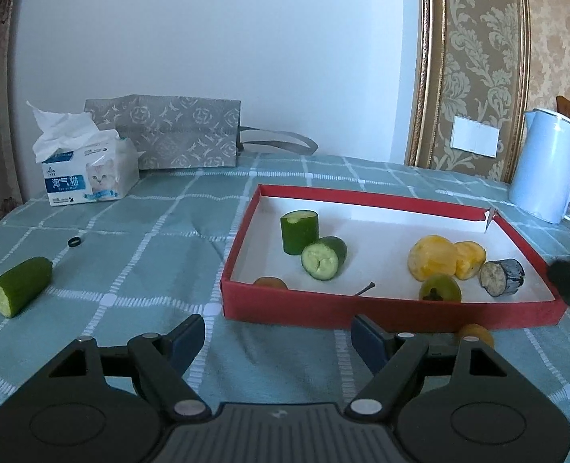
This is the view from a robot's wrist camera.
Q1. Which has the larger distance to the camera, point 242,251 or point 480,159?
A1. The farther one is point 480,159.

Q2. How far away does point 329,90 sit from the point where this was shot?
A2. 0.722 metres from the camera.

Q3. Is point 501,286 nearer the camera than point 106,245, or is it the reverse?
A3. Point 501,286.

Q4. what depth is point 284,324 at
A4. It's about 0.195 metres away.

Q5. How far is point 171,159 from me, looking through this camera?
A5. Looks like 0.464 metres.

